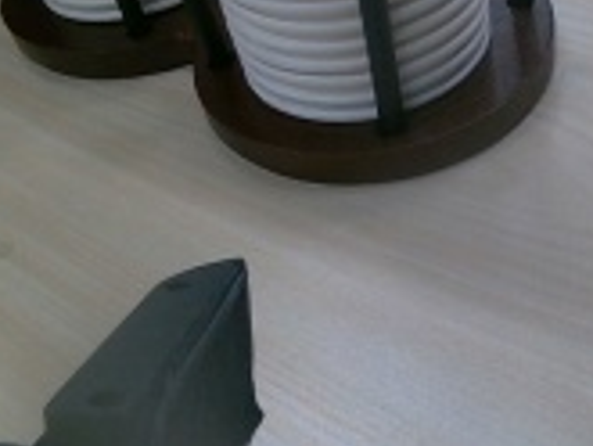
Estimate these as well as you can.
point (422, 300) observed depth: 18 centimeters
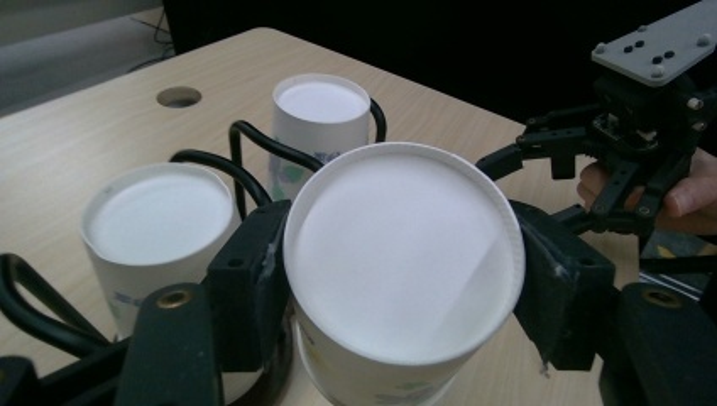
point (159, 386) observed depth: 5 centimeters
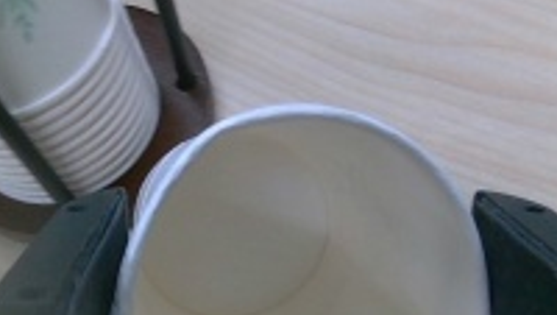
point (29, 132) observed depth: 17 centimeters
